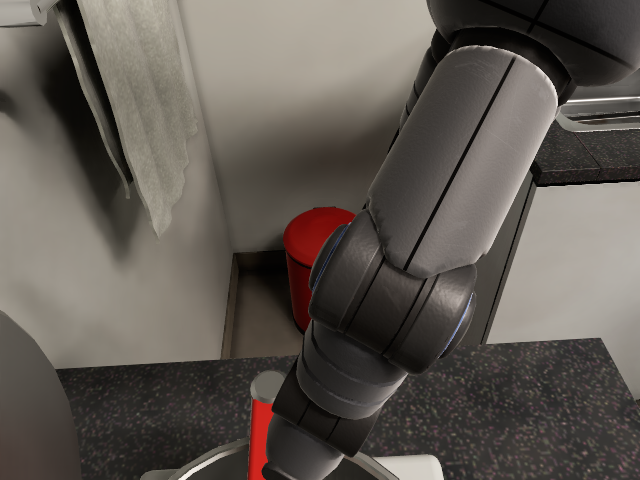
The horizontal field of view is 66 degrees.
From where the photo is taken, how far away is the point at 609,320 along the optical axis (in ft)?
3.476

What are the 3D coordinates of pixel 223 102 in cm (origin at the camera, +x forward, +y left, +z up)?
(137.2, 26.6, 38.0)

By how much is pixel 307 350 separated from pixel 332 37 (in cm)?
126.8

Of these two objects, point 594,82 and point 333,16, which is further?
point 333,16

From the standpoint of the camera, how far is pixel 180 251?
43.20 inches

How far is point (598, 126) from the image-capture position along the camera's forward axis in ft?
2.803

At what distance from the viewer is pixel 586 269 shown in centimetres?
94.4

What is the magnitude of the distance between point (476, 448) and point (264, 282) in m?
1.362

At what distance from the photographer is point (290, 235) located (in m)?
1.404

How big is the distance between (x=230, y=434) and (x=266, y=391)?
228 millimetres

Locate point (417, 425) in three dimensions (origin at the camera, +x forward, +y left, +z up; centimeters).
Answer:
(48.2, -9.5, -18.0)

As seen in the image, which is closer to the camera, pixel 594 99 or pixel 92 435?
pixel 92 435

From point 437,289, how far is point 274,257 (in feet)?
5.580

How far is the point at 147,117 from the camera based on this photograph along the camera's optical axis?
60.8 cm

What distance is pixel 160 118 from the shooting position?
2.120 feet

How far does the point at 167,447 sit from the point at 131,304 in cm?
37.0

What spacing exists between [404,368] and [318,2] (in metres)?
1.255

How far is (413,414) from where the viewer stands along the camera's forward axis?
490 millimetres

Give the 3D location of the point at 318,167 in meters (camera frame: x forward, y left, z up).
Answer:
(1.534, 0.005, 0.224)

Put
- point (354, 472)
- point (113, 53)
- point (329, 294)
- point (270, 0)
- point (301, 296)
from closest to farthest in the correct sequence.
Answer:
point (329, 294) → point (354, 472) → point (113, 53) → point (270, 0) → point (301, 296)

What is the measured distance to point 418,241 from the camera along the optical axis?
9.5 centimetres

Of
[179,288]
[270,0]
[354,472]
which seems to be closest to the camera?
[354,472]

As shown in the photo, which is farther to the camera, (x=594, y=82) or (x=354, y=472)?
(x=354, y=472)
